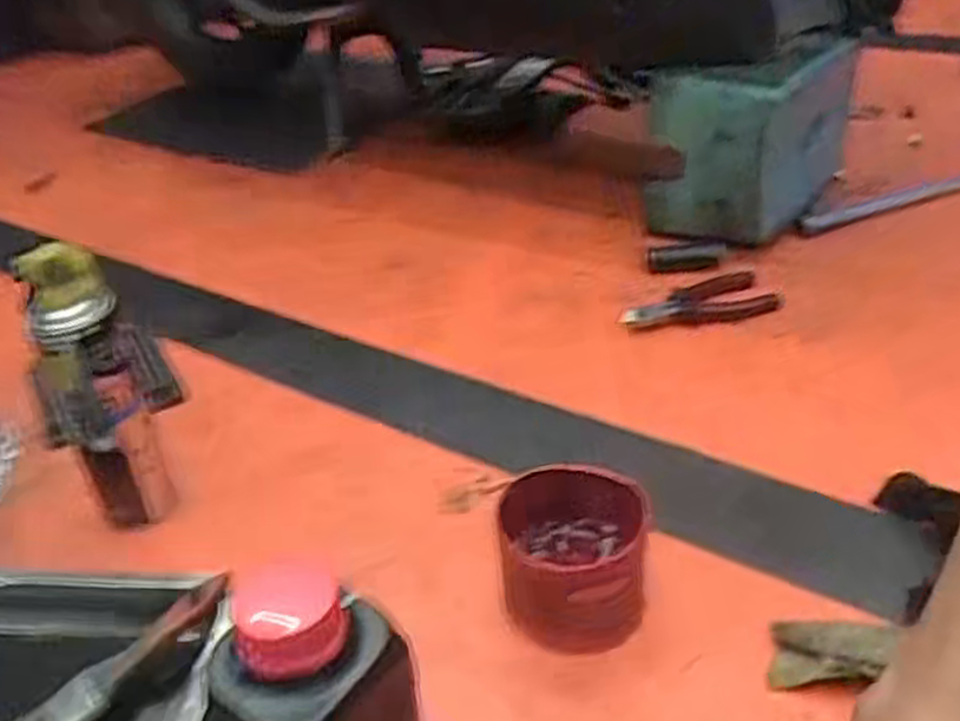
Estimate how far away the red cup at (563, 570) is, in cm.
60.4
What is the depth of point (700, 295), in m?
0.907
